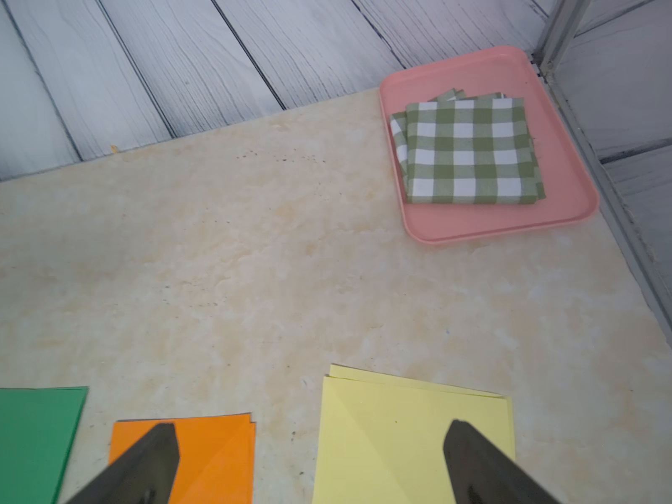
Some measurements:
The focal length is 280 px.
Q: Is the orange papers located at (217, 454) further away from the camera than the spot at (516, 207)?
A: no
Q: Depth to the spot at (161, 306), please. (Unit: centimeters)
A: 39.6
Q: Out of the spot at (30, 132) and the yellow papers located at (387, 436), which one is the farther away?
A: spot at (30, 132)
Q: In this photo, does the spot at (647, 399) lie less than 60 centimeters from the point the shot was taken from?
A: yes
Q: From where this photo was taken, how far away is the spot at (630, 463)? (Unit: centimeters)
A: 26.6
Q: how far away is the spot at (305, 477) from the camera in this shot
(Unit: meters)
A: 0.289
